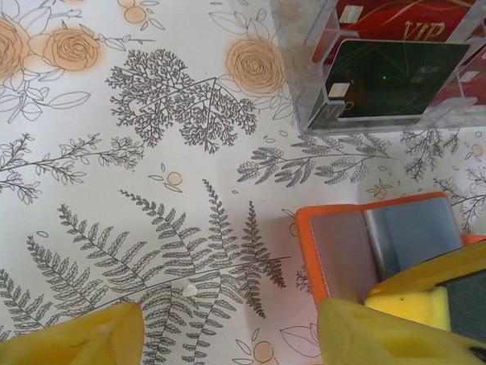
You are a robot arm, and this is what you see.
the red card located at (376,20) distance to camera (cm): 16.7
the black card located at (384,78) approach depth from the jaw tips (cm): 12.2
Up or down in image to aim the jaws at the black card located at (384,78): up
lateral correction for the red card located at (376,20) (cm): right 7.7
the black card located at (384,78) left/right of gripper: right
